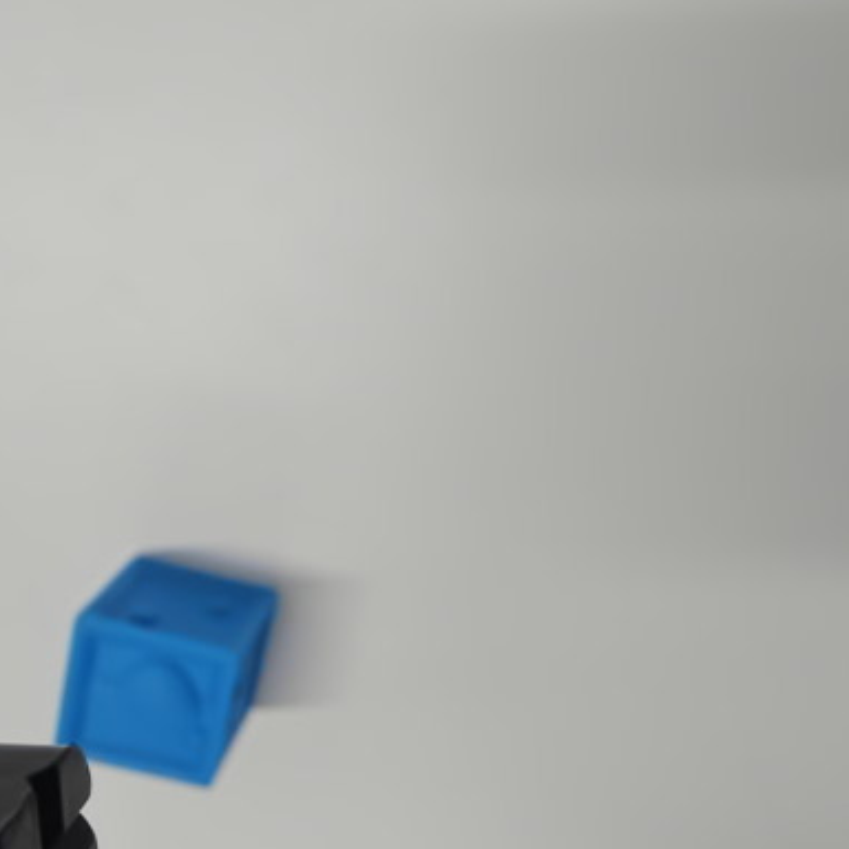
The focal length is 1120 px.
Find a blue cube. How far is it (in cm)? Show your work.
Position in the image: (171, 642)
Edges: (138, 767), (188, 568)
Size in the image = √((188 − 138)² + (767 − 568)²) = 205 px
Actual size ≈ 7.2 cm
Distance from the camera = focal length × actual size / size in the image = 1120 × 7.2 / 205 = 39.3 cm
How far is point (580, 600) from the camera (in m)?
0.422
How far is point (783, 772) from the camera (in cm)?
44.6
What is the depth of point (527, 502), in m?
0.409
